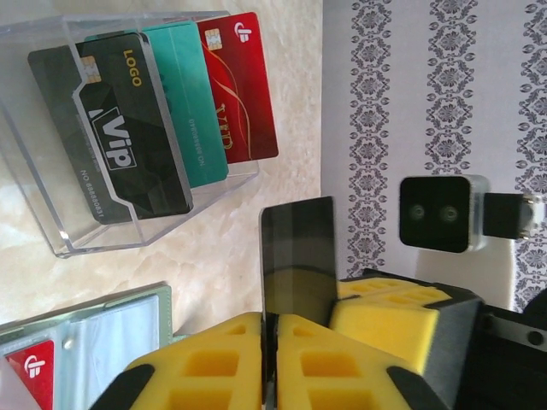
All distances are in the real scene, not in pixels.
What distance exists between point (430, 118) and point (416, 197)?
458 mm

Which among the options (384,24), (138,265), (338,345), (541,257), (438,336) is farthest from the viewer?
(384,24)

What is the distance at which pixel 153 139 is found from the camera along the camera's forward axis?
16.3cm

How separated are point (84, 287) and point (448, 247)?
0.202 m

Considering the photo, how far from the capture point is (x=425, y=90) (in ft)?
1.902

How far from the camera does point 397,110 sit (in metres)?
0.600

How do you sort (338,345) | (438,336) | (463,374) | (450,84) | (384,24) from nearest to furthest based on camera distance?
(338,345), (438,336), (463,374), (450,84), (384,24)

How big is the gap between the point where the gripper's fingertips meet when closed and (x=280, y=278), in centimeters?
1.6

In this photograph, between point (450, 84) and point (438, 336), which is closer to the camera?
point (438, 336)

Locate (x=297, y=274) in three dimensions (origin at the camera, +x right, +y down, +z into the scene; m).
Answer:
(0.008, 0.019, 0.097)

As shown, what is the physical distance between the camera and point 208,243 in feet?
0.969

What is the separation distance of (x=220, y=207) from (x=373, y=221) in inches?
15.61

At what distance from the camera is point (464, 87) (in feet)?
1.820

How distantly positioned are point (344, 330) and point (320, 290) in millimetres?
22

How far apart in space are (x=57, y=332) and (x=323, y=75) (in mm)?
617

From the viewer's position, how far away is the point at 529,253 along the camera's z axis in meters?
0.519

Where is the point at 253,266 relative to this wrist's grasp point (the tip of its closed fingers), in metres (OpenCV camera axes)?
(-0.017, 0.030, 0.280)

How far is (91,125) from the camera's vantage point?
161 mm

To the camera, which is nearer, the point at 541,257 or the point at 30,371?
the point at 30,371

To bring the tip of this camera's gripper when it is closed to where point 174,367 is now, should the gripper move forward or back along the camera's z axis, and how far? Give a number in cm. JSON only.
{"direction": "back", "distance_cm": 3.1}

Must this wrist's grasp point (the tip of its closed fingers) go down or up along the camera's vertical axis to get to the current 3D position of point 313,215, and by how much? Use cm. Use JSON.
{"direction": "up", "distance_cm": 3.2}

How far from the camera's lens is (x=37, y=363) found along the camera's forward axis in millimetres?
156

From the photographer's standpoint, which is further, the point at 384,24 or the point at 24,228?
the point at 384,24

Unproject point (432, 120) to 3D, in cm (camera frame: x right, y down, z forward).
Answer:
(28.5, -15.0, 57.7)

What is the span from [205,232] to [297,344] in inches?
8.96

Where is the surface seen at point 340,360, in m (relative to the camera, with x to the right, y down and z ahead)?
(0.015, 0.032, 0.070)

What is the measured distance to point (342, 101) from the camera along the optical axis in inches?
25.12
